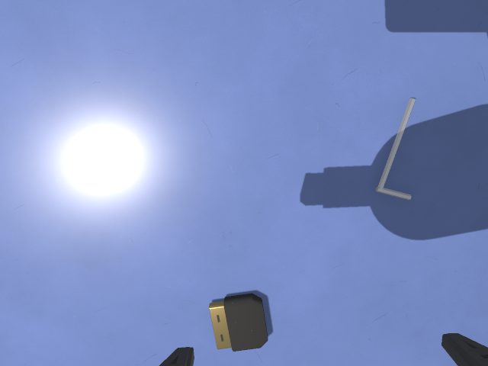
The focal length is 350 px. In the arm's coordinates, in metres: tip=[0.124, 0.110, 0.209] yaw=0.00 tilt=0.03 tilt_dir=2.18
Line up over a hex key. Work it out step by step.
Hex key: at (393, 155)
Where the gripper would land: (280, 221)
Error right in the image ≈ 0.070 m
Error up in the image ≈ 0.041 m
Image right, in the arm's axes = (cos(yaw), sin(yaw)) = (cos(0.00), sin(0.00)) = (1.000, 0.000)
Image up, in the arm's axes = (-sin(yaw), cos(yaw)) = (0.000, 1.000)
Move = error right * image right + error up * image up = 0.070 * (1.000, 0.000) + 0.041 * (0.000, 1.000) = (0.070, 0.041) m
New position = tip + move = (0.124, 0.110) + (0.070, 0.041) = (0.194, 0.151) m
Length of the move = sqrt(0.070^2 + 0.041^2) = 0.081 m
Lined up already (within 0.02 m)? 0.081 >= 0.02, so no
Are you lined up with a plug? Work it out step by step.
Plug: at (239, 322)
Where the gripper would land: (280, 221)
Error right in the image ≈ -0.031 m
Error up in the image ≈ -0.067 m
Image right, in the arm's axes = (cos(yaw), sin(yaw)) = (cos(0.00), sin(0.00)) = (1.000, 0.000)
Image up, in the arm's axes = (-sin(yaw), cos(yaw)) = (0.000, 1.000)
Move = error right * image right + error up * image up = -0.031 * (1.000, 0.000) + (-0.067) * (0.000, 1.000) = (-0.031, -0.067) m
New position = tip + move = (0.124, 0.110) + (-0.031, -0.067) = (0.093, 0.043) m
Length of the move = sqrt((-0.031)^2 + (-0.067)^2) = 0.074 m
Lined up (within 0.02 m)? 0.074 >= 0.02, so no
